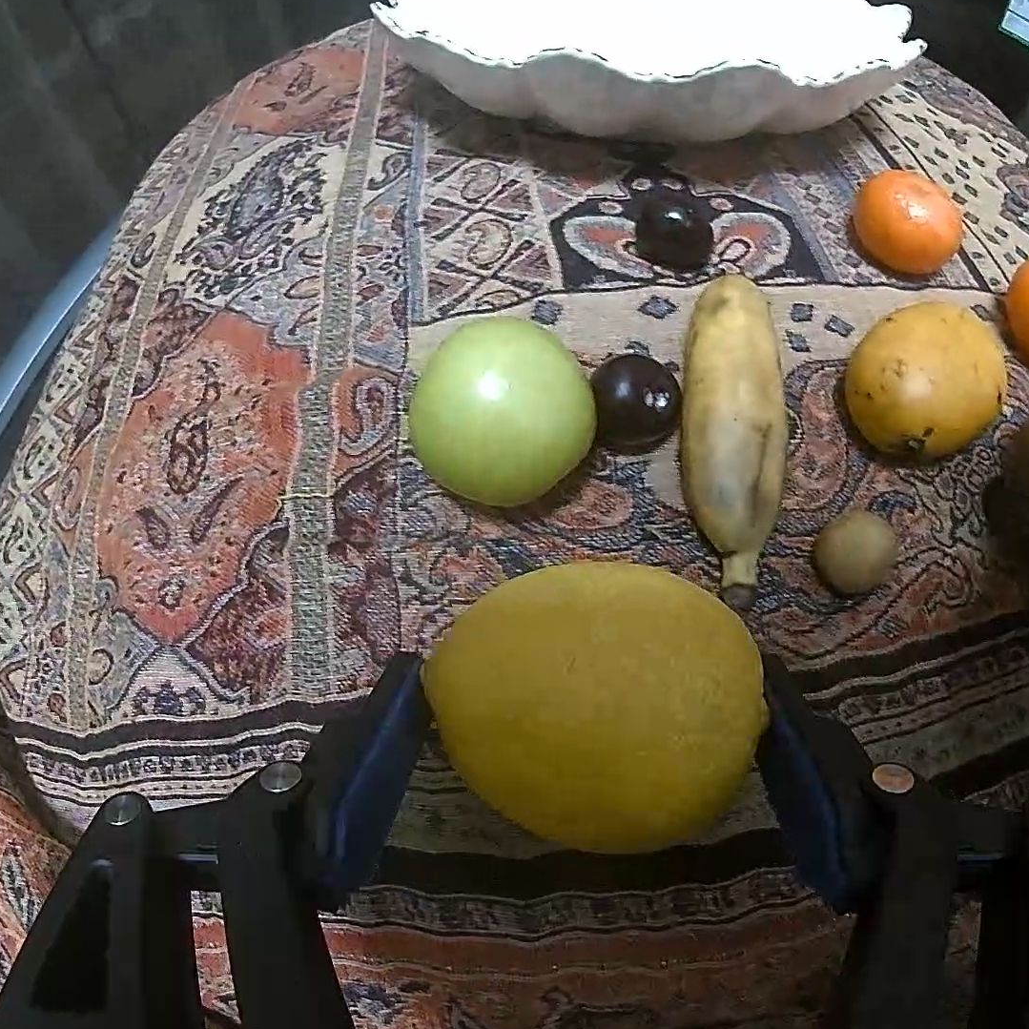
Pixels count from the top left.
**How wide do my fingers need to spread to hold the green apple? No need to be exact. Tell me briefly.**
Probably around 0.05 metres.

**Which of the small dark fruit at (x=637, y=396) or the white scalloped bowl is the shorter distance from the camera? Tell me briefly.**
Closer: the small dark fruit

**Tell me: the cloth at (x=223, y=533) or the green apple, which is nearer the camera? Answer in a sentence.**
It looks like the green apple is nearer.

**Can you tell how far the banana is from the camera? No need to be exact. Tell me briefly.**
Roughly 0.15 metres.

